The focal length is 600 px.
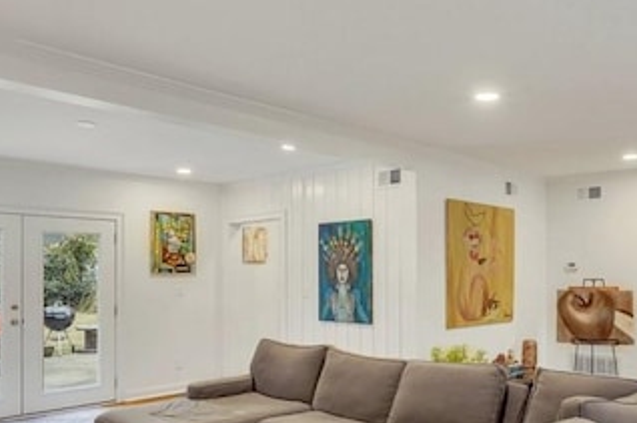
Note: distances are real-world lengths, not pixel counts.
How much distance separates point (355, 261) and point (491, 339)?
5.48 ft

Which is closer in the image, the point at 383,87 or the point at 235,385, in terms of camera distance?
the point at 383,87

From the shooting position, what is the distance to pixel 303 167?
637 cm

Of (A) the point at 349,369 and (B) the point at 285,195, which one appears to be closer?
(A) the point at 349,369

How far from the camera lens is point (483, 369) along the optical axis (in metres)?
3.24

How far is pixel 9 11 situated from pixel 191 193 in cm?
474

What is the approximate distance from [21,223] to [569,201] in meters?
5.70

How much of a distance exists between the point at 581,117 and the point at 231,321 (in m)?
4.86

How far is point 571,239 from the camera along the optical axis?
255 inches

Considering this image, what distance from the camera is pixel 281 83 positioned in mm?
3614

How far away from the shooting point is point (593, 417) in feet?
7.02

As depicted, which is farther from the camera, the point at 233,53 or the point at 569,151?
the point at 569,151

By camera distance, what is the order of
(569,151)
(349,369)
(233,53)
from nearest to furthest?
(233,53)
(349,369)
(569,151)

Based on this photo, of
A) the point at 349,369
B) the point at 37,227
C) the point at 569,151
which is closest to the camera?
the point at 349,369

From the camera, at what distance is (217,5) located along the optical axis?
8.63 ft

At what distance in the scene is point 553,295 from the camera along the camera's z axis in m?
6.60

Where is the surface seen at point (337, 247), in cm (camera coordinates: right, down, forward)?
(21, 37, 592)

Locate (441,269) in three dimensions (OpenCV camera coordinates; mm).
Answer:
(1147, 541, 5407)

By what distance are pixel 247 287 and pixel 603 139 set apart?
169 inches

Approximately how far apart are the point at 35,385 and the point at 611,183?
6.27m

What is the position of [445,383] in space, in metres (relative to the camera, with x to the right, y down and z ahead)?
(0.74, 1.00, 3.32)

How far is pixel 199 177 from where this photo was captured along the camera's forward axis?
720 centimetres

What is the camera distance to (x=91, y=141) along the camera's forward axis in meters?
5.39
